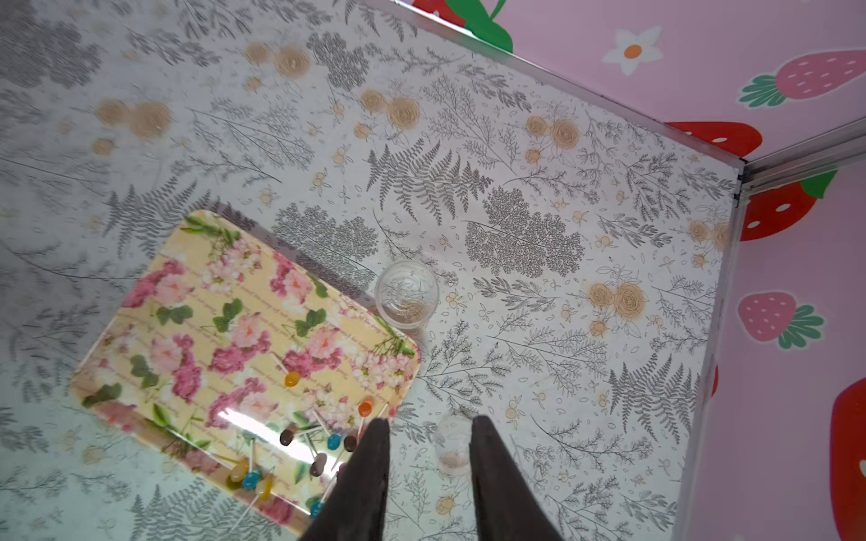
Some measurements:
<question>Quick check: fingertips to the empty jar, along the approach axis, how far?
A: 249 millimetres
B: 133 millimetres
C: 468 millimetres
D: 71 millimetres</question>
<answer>A</answer>
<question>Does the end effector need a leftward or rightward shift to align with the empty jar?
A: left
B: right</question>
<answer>A</answer>
